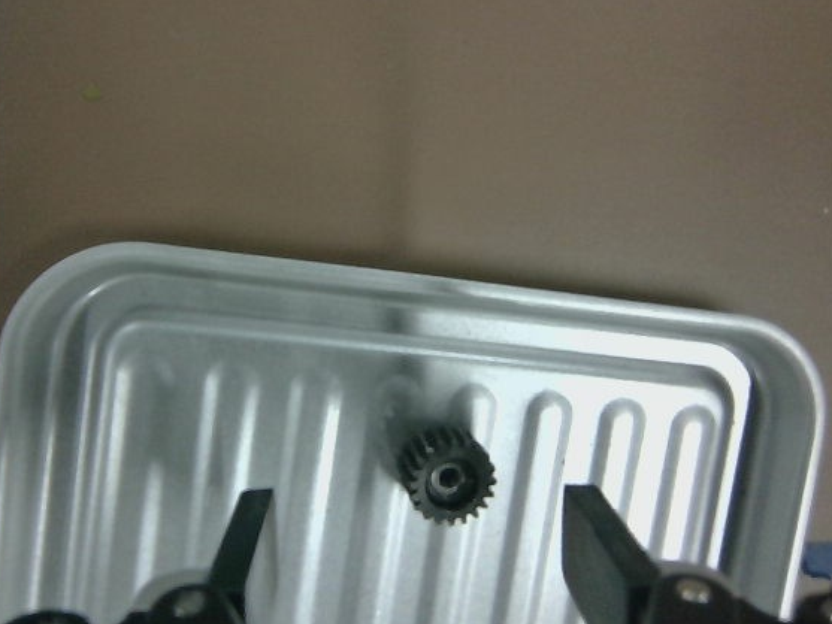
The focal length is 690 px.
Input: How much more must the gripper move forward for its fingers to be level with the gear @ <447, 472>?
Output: About 0.7 cm.
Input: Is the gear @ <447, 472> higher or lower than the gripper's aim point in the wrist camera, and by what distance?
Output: Up by 0.9 cm.
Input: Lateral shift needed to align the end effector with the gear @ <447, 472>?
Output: Right by 0.8 cm.
